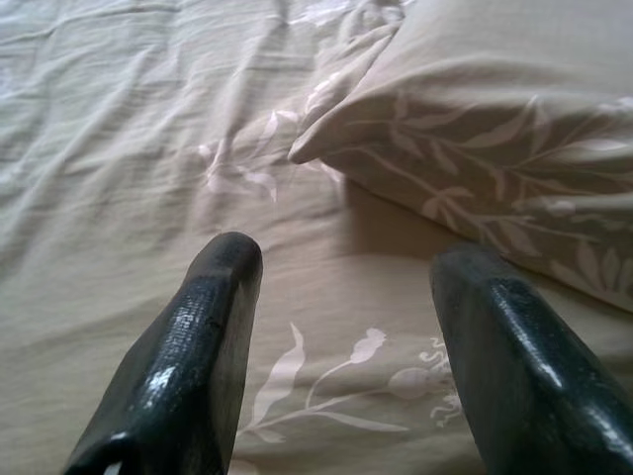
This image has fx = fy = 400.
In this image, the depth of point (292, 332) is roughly 29.0 cm.
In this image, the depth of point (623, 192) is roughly 24.2 cm.
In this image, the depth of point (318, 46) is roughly 44.2 cm.
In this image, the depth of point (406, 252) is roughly 31.8 cm.
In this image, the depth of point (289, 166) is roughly 35.8 cm.
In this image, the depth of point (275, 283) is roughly 30.9 cm.
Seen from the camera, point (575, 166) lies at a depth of 24.6 cm.
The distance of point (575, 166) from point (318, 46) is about 30.4 cm.
